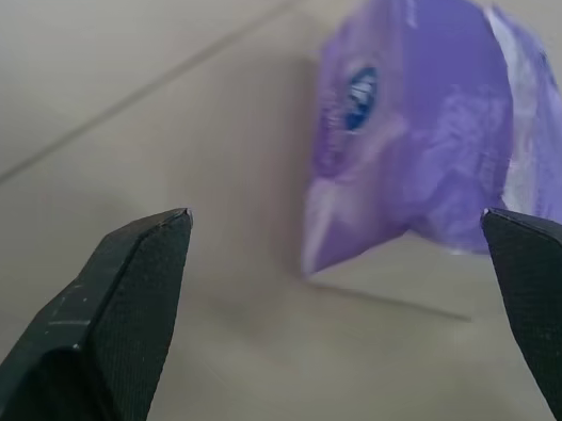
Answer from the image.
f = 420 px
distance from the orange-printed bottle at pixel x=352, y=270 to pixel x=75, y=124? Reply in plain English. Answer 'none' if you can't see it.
none
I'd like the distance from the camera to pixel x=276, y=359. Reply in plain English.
That's 12.7 centimeters.
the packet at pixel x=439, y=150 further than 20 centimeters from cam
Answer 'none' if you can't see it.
No
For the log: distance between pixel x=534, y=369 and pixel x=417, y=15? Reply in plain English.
Looks like 10.4 centimeters.
